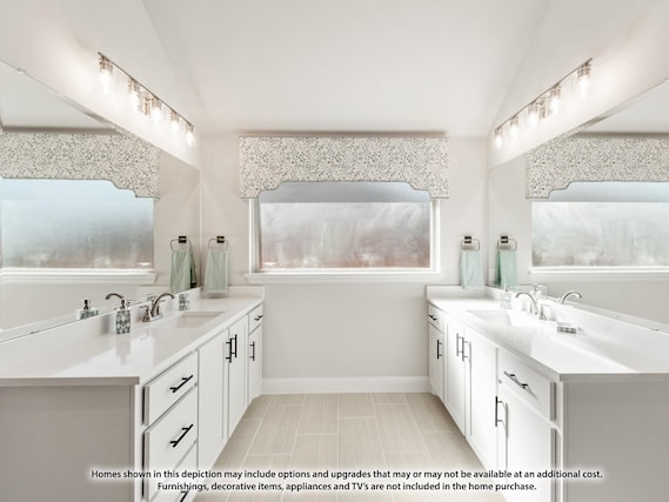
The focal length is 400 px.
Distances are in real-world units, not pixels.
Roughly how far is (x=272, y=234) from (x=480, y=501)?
2.56m

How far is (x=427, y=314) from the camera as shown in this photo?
3.54m

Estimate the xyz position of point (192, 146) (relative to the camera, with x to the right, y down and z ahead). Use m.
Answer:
(-1.15, -0.85, 3.31)

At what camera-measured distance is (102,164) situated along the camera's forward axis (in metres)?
2.15

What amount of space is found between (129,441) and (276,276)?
2187 mm

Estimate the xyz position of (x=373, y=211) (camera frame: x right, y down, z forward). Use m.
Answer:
(0.36, -0.37, 3.68)

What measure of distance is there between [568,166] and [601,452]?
5.03ft

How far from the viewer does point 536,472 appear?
159 cm

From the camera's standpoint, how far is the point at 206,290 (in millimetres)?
3438

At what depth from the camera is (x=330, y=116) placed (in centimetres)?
330

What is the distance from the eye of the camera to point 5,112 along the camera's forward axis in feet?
5.09

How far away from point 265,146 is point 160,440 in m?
2.50

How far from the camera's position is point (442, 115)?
328cm

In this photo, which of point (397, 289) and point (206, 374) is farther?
point (397, 289)

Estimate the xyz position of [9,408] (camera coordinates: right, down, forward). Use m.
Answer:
(-1.12, 0.54, 1.42)

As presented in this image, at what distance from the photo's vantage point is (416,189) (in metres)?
3.48

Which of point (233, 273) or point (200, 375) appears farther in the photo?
point (233, 273)

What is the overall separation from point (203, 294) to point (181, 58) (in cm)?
183

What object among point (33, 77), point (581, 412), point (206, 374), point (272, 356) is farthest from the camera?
point (272, 356)

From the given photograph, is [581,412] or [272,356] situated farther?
[272,356]

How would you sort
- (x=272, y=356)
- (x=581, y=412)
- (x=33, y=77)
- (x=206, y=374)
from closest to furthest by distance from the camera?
(x=581, y=412), (x=33, y=77), (x=206, y=374), (x=272, y=356)

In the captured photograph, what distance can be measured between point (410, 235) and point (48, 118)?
275 centimetres

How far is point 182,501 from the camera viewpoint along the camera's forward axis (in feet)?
5.96
